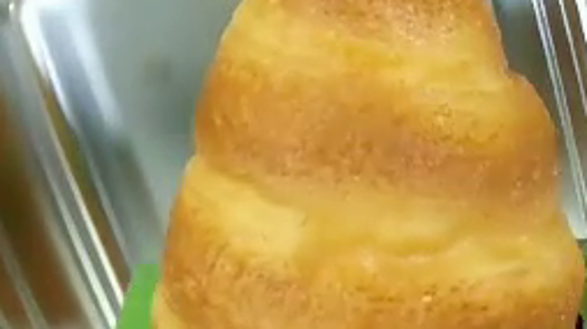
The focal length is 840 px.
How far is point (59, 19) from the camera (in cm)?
19.1
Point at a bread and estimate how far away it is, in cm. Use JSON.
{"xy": [370, 293], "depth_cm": 9.4}
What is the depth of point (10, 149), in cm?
18.4
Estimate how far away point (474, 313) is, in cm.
9.6
